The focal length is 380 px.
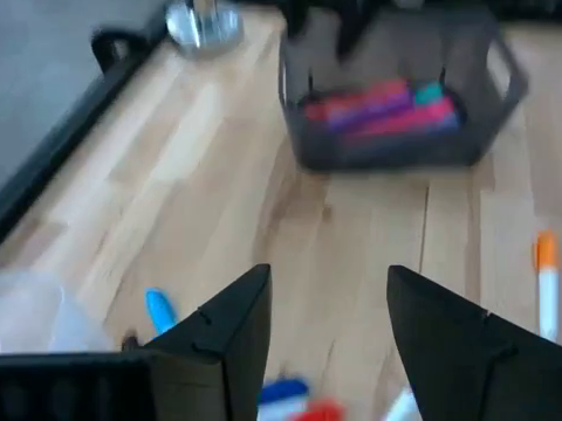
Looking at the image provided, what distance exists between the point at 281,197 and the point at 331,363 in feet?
0.49

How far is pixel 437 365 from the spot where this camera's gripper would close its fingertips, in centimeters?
4.0

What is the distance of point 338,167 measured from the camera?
13.54 inches

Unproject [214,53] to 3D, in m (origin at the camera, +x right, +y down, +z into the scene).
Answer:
(-0.084, -0.201, 0.488)

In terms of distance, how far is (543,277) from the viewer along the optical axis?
0.875 ft

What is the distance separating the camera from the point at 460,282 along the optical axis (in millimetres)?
280

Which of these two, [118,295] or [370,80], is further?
[370,80]

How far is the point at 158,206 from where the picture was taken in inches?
13.92

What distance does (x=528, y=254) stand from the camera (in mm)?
287

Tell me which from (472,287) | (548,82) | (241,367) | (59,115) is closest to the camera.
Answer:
(241,367)

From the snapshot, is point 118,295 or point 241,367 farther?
point 118,295

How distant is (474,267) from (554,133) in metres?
0.18

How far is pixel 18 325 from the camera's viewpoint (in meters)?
0.30

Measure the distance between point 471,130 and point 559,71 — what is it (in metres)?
0.20

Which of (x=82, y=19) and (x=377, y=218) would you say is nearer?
(x=377, y=218)

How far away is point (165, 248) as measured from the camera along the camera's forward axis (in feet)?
1.07

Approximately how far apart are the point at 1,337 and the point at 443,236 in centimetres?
35.3

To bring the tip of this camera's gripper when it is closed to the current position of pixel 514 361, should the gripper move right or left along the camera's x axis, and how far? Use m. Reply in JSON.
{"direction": "right", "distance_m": 0.020}

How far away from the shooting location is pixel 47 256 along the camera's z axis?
33.3 cm

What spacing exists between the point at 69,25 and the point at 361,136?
2590 millimetres

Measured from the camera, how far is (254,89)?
1.447ft

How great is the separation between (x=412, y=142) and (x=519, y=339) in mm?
275

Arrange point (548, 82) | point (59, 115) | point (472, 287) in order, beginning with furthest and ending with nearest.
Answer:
point (59, 115), point (548, 82), point (472, 287)

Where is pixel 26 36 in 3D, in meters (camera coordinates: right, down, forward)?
(-1.468, -1.004, 2.238)

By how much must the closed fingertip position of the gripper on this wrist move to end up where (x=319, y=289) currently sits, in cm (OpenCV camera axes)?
(1.4, 4.0, 18.1)

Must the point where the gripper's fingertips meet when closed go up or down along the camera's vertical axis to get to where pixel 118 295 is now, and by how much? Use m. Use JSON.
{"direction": "down", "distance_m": 0.047}

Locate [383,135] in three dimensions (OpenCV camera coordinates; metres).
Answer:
(0.085, -0.063, 0.312)
